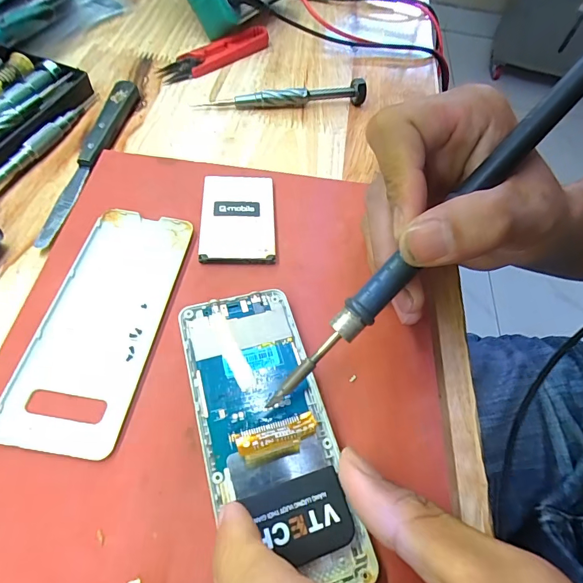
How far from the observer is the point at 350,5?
1.306ft

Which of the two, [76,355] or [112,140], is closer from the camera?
[76,355]

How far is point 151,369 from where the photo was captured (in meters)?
0.173

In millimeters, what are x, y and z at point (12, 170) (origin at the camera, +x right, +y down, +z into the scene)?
(-161, -70, 228)

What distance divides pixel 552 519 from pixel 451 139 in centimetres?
28.5

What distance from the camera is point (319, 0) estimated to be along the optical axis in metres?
0.391

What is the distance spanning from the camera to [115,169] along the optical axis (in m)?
0.240

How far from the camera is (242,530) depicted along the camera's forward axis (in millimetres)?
110

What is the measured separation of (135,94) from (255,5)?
0.411 feet

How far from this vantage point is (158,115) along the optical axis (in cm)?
27.8

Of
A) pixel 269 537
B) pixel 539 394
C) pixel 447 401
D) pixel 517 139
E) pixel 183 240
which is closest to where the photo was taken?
pixel 269 537

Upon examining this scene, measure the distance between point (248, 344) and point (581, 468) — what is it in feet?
0.925

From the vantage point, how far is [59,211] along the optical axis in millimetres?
219

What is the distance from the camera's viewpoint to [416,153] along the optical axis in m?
0.149

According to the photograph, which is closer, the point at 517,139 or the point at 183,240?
the point at 517,139

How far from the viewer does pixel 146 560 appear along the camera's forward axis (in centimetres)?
13.6

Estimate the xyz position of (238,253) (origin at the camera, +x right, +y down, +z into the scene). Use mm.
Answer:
(-27, -19, 204)

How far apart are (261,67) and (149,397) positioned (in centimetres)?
27.7

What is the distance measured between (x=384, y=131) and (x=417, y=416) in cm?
12.0

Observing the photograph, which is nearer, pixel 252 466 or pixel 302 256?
pixel 252 466

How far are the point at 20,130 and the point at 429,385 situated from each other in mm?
269

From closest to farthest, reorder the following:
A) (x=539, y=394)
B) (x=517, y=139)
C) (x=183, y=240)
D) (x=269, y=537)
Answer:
(x=269, y=537), (x=517, y=139), (x=183, y=240), (x=539, y=394)

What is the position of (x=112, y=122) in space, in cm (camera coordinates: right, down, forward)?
(-11.6, -10.9, 25.5)
